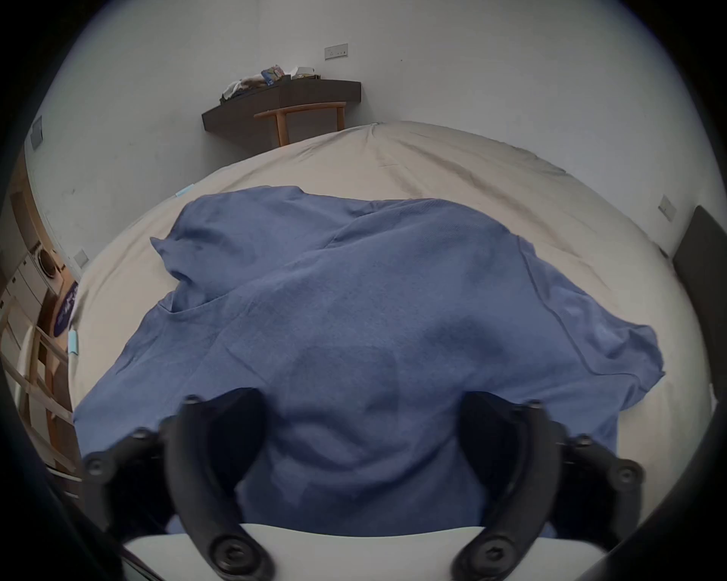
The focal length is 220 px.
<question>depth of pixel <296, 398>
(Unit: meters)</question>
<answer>Depth: 0.114 meters.</answer>
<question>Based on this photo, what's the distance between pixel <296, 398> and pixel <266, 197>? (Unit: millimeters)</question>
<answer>About 258 millimeters.</answer>
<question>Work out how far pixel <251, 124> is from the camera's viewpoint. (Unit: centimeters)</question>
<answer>The depth is 125.6 centimeters.</answer>
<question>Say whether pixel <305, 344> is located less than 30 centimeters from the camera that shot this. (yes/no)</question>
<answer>Yes</answer>
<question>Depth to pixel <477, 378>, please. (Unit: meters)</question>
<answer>It's roughly 0.120 meters from the lens.</answer>
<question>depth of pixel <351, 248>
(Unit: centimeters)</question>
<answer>The camera is 17.2 centimeters from pixel <351, 248>.</answer>
